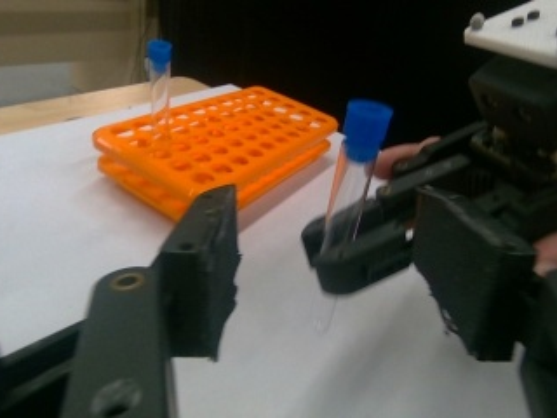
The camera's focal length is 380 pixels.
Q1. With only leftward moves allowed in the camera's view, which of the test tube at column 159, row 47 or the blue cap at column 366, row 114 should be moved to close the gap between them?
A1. the blue cap

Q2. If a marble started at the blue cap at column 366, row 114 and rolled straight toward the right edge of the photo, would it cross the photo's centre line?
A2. no

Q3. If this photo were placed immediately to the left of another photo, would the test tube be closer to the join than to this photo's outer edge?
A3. no

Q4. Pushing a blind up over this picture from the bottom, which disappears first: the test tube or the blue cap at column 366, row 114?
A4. the blue cap

